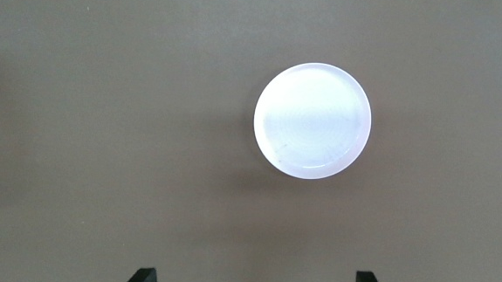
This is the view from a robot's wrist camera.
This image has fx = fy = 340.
Before I do anything, I need to know how wide the white plate located at (312, 117) is.
[A] 53.8 centimeters
[B] 26.4 centimeters
[C] 18.5 centimeters
[D] 37.7 centimeters
Answer: [C] 18.5 centimeters
